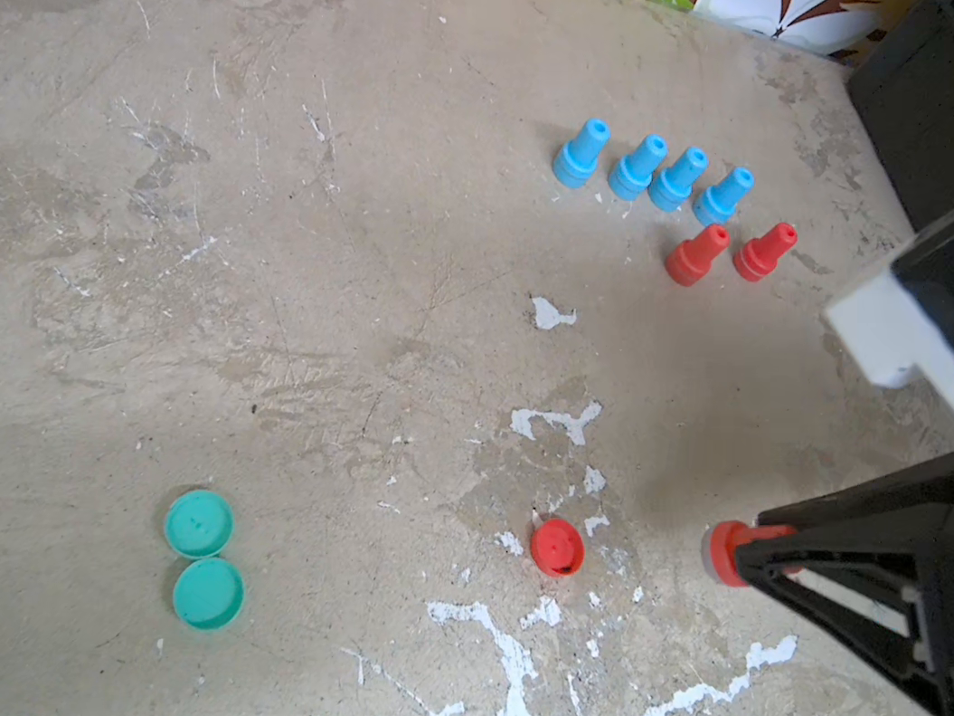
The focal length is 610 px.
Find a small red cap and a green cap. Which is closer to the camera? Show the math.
Small red cap: pixel (557, 548), depth ≈ 30.5 cm
Green cap: pixel (208, 588), depth ≈ 24.1 cm
Compare the depths: 24.1 < 30.5
Closer: green cap
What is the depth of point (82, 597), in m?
0.229
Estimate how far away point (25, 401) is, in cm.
24.6
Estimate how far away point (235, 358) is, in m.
0.285
